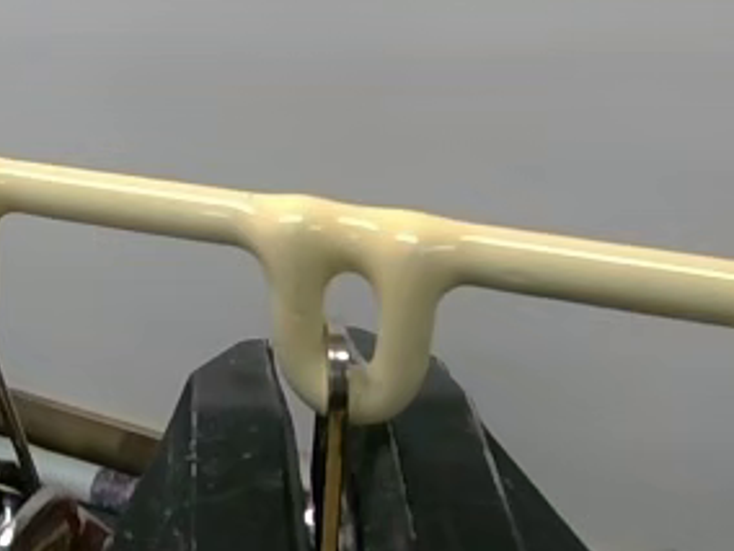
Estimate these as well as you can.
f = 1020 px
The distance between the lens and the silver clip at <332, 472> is 3.2 in.
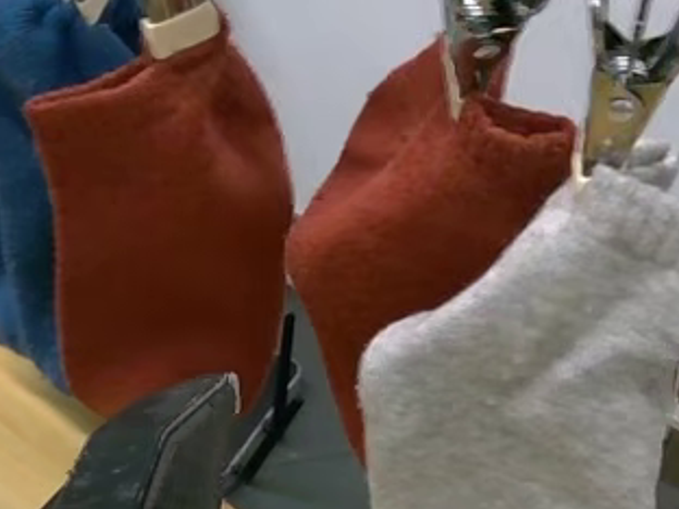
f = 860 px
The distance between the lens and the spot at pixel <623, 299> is 6.7 in.
